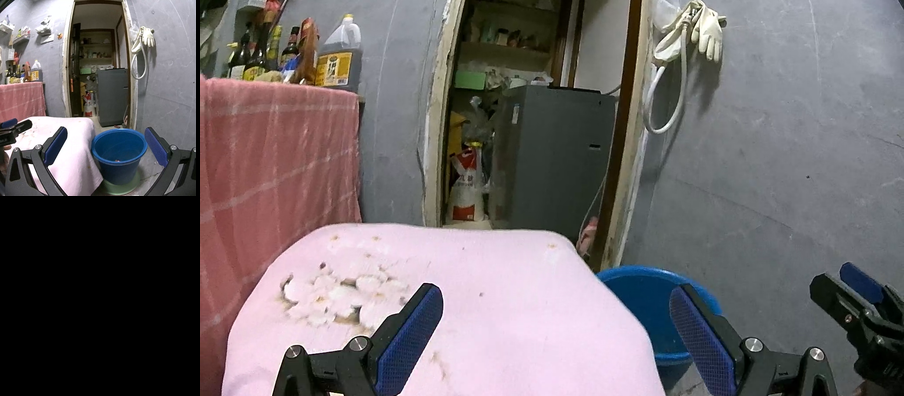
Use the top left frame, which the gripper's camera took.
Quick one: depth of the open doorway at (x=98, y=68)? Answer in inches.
83.1 inches
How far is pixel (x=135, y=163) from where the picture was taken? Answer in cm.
29.0 centimeters
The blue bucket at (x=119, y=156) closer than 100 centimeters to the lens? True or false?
true
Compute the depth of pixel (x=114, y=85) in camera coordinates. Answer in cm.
128.0 centimeters
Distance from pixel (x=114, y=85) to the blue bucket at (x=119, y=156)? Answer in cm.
95.2 centimeters
